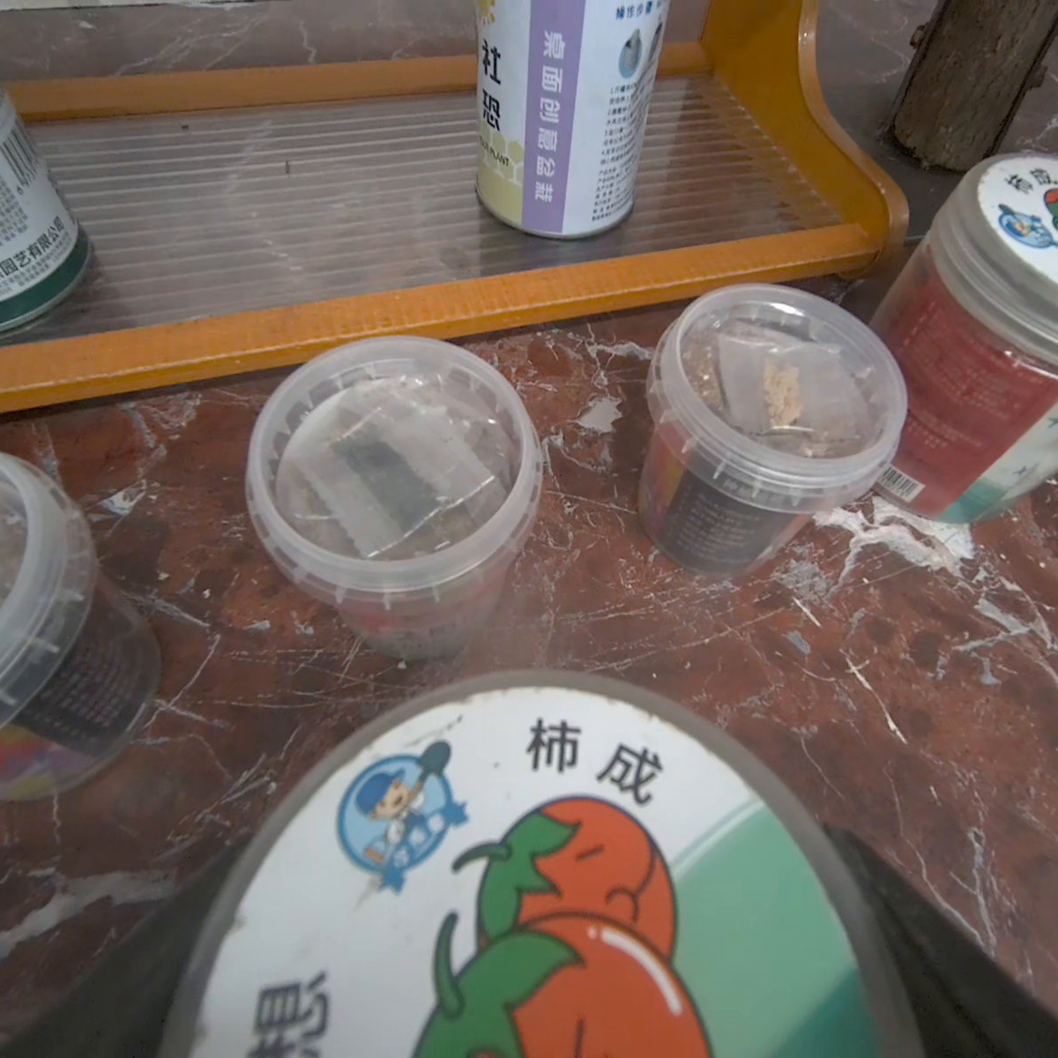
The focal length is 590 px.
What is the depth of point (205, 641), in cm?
17.9
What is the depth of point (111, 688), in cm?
14.8
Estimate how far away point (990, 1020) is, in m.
0.059
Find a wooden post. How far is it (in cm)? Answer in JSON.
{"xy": [983, 41], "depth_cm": 30.1}
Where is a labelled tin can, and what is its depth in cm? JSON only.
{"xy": [572, 56], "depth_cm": 20.8}
